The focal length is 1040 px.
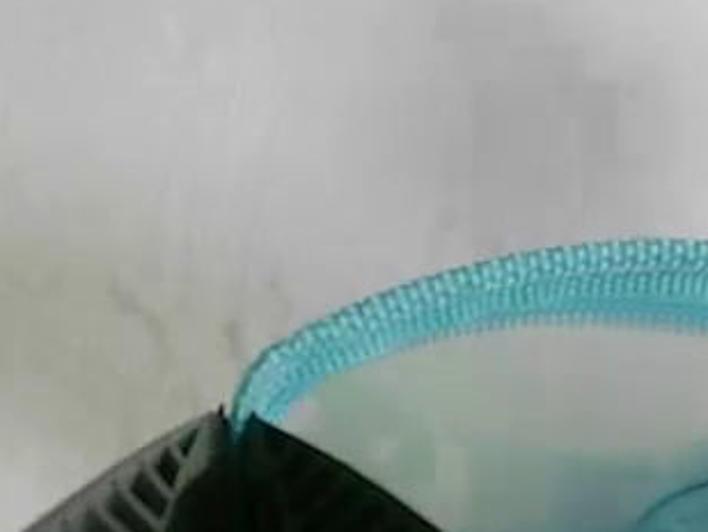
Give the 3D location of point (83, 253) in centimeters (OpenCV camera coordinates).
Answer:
(-7.8, -0.4, 29.6)

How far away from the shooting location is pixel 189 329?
29.7cm

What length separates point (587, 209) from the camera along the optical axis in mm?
311

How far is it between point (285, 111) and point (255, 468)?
7.60 inches

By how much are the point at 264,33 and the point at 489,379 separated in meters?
0.120

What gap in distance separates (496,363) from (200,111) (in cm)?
11.2

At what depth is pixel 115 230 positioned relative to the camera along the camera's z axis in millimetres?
298

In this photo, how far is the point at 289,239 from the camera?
0.993ft

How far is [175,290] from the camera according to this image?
29.8 centimetres

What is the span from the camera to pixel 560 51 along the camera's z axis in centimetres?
31.6

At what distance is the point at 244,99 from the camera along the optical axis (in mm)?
306

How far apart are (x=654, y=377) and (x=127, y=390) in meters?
0.150

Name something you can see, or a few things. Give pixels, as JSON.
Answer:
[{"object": "turquoise zipper", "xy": [633, 278]}]

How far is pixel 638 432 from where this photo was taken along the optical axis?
0.299m

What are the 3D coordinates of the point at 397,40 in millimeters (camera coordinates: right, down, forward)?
(13, -68, 312)
